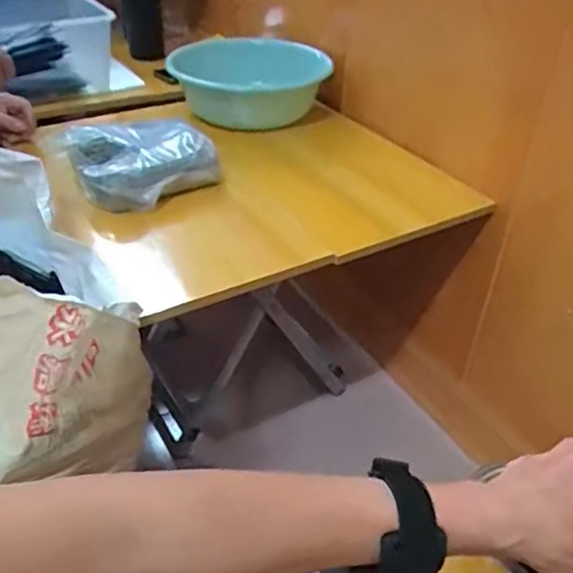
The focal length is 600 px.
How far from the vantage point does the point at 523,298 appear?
3.082ft

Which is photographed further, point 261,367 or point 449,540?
point 261,367

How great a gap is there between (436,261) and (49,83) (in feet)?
2.522

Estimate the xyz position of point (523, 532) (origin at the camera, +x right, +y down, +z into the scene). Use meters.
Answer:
(0.127, 0.132, 0.324)

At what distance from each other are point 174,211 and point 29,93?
0.401m

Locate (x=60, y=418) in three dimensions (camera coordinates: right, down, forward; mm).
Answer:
(-203, 118, 541)

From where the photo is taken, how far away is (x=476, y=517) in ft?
1.065

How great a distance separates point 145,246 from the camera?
877 mm

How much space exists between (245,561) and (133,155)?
2.359ft

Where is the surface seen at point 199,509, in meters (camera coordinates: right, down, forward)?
(-0.041, 0.105, 0.283)

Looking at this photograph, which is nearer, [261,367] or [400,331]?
[400,331]

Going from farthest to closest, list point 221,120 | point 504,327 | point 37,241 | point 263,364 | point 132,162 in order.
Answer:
point 263,364
point 221,120
point 504,327
point 132,162
point 37,241

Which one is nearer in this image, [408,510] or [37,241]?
[408,510]

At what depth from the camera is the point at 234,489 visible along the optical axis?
29.3cm

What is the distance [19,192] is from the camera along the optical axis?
79.7cm

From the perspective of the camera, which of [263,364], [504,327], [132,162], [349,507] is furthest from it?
[263,364]

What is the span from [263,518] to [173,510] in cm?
4.4

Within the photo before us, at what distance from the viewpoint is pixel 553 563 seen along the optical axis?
33.4 cm

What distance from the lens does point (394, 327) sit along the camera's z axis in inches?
47.40

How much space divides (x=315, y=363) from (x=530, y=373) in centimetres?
43.2

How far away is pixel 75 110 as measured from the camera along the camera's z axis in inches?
50.02

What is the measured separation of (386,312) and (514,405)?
28.9 centimetres

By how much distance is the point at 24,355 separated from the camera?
51.6 centimetres
